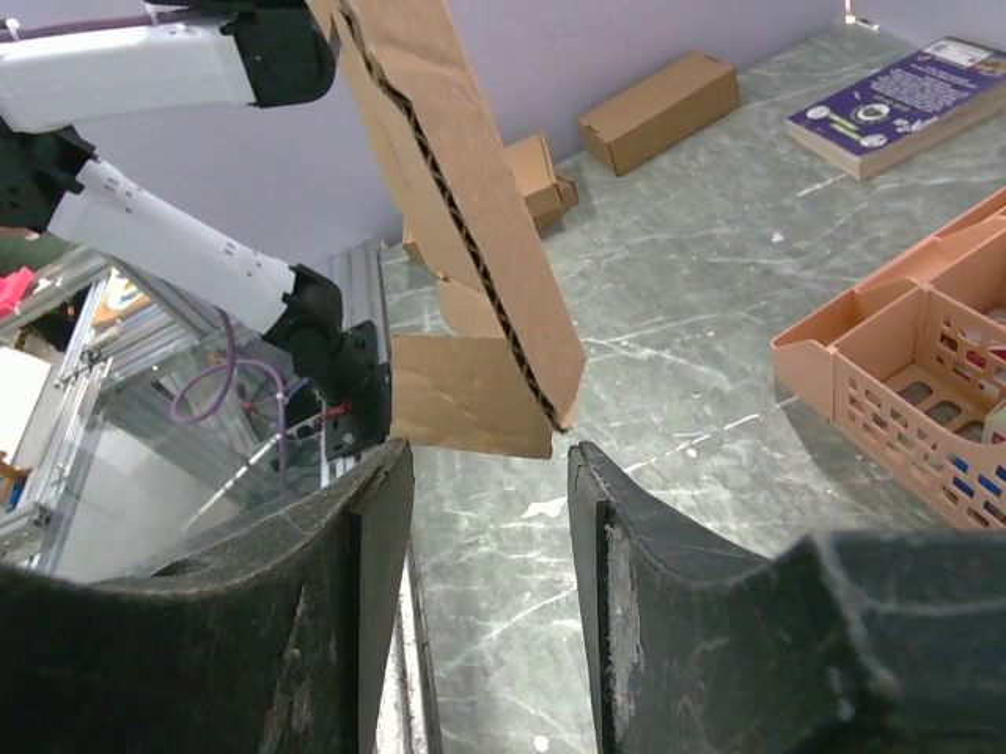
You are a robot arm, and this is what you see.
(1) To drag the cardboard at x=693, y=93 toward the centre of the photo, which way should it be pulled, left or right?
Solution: left
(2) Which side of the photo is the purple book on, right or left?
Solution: right
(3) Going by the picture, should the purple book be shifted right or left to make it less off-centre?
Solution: left
